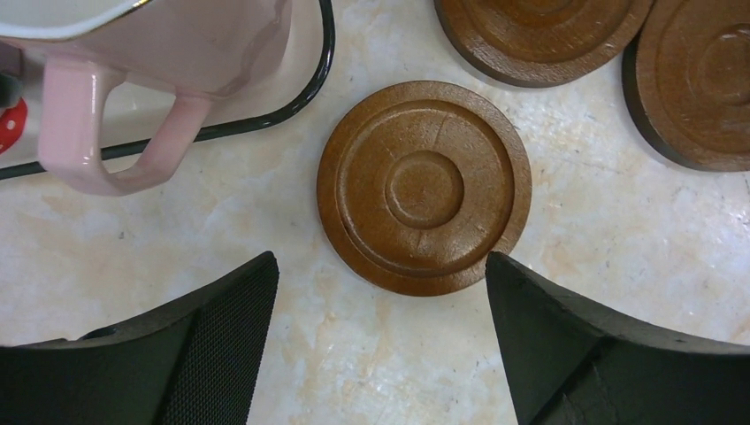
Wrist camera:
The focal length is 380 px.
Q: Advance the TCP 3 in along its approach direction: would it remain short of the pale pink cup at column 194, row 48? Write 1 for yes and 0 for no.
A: 0
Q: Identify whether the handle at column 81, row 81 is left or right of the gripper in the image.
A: Left.
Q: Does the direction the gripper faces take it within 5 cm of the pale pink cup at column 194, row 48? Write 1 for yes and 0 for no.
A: 0
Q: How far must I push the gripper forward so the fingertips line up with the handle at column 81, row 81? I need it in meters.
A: Roughly 0.008 m.
